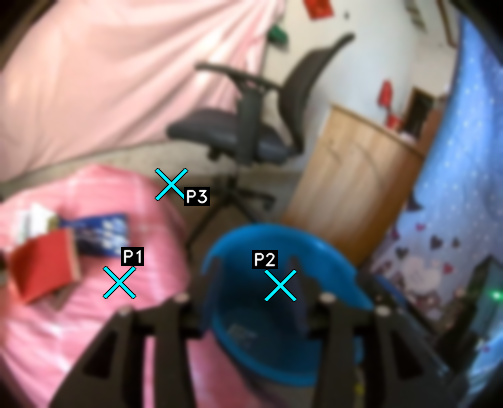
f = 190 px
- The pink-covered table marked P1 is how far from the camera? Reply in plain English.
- Roughly 13.0 cm.
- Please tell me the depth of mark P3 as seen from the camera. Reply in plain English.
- Its depth is about 111.6 cm.
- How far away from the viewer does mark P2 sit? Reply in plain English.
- 38.9 cm from the camera.
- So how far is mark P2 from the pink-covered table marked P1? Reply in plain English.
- My estimate is 32.7 cm.
